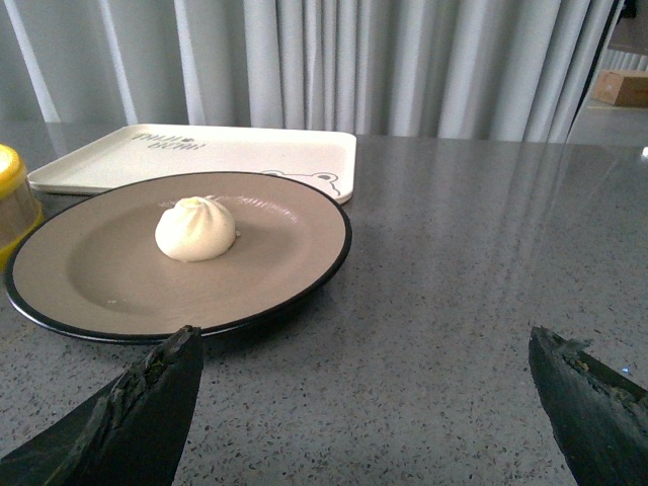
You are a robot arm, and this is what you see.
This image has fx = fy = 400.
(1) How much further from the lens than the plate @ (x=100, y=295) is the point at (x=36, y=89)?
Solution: 0.445m
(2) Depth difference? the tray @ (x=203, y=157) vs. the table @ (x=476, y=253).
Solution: 0.216m
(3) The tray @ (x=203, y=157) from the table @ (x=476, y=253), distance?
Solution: 0.404m
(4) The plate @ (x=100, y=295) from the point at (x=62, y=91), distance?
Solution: 0.645m
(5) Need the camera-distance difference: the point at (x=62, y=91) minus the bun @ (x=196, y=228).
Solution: 0.431m
